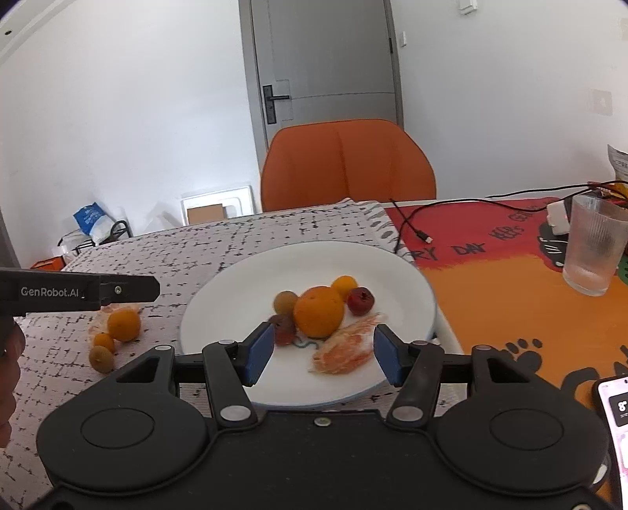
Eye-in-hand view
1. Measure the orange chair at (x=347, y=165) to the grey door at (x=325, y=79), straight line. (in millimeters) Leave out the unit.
1005
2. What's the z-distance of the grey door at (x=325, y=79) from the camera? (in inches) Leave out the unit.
57.2
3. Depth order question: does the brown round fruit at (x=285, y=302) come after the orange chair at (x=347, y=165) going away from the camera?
no
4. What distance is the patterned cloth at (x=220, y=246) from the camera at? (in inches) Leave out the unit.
16.9
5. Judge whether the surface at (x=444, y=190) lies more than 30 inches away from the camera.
yes
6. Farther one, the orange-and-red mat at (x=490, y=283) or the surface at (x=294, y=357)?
orange-and-red mat at (x=490, y=283)
